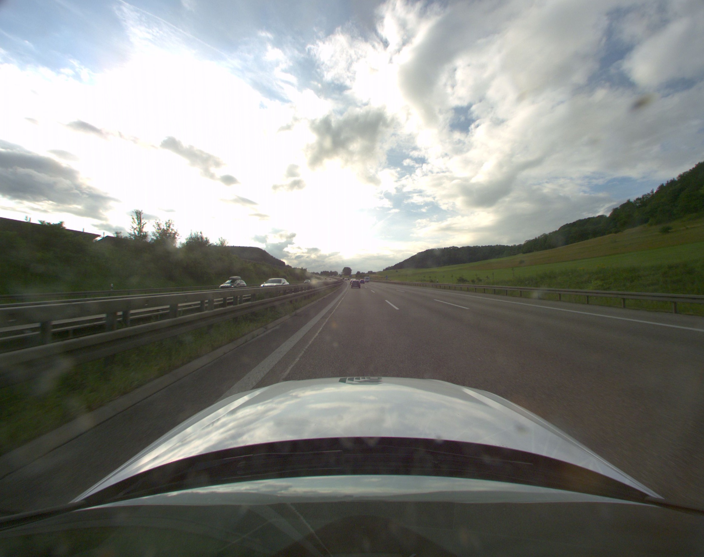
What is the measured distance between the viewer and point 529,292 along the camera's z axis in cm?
2289

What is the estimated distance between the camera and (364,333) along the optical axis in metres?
7.30

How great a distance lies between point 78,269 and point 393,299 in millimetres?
30372

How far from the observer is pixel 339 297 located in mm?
22283

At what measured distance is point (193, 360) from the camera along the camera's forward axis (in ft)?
15.6

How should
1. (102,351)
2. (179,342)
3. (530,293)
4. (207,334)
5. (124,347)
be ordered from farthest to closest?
(530,293) > (207,334) > (179,342) > (124,347) > (102,351)

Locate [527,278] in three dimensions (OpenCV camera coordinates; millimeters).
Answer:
(17421, 119, 26834)

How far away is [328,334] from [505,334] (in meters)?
4.68

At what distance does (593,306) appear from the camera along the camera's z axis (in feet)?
42.3

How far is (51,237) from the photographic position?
87.2ft

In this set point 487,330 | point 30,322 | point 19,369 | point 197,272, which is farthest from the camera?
point 197,272

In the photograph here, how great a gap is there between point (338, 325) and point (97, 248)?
3816 cm

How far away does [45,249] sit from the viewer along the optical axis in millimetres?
25484

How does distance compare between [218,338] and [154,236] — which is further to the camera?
[154,236]

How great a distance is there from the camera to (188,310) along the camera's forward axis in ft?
25.3

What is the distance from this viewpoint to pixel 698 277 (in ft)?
45.3

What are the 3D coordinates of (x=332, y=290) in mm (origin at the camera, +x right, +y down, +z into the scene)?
(-2899, 1629, 31176)

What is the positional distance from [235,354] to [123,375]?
1.96m

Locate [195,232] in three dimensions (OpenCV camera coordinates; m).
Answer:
(-32.92, -9.02, 53.62)

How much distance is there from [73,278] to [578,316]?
38121mm

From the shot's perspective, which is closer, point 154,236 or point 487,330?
point 487,330

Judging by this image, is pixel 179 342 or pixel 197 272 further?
pixel 197 272

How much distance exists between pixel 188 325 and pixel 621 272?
25703mm
